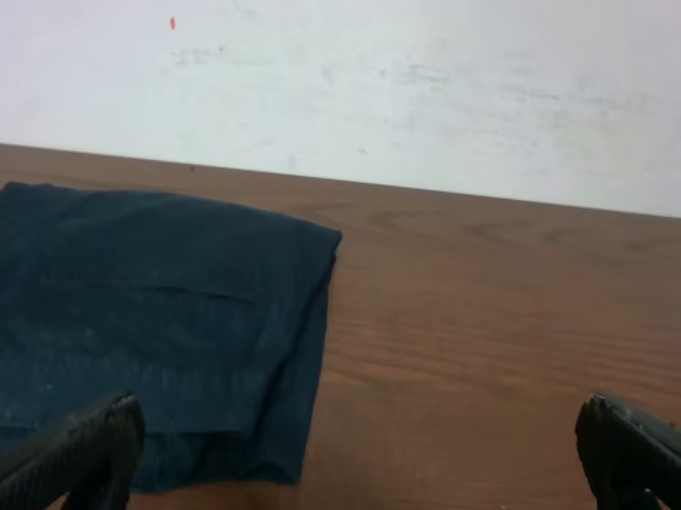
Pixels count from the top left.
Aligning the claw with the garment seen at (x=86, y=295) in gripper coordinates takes 17.7 cm left and 8.0 cm down.
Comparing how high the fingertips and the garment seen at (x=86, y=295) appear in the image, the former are lower.
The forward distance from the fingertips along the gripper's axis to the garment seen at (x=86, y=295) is 18.0 cm.
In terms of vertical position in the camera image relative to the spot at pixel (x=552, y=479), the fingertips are further up.
